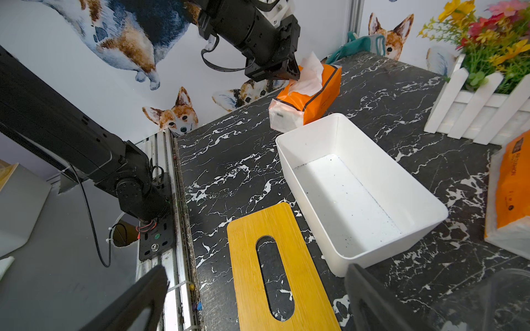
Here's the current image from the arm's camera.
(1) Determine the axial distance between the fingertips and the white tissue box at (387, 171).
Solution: around 17.6cm
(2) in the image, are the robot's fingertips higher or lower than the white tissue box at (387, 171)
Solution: lower
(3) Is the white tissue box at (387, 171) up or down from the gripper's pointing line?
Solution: down
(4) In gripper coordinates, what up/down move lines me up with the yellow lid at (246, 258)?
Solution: 17.4cm down
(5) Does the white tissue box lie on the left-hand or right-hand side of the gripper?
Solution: right
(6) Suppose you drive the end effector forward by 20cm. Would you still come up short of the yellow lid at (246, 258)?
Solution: no
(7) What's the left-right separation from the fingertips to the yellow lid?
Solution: 2.0cm left
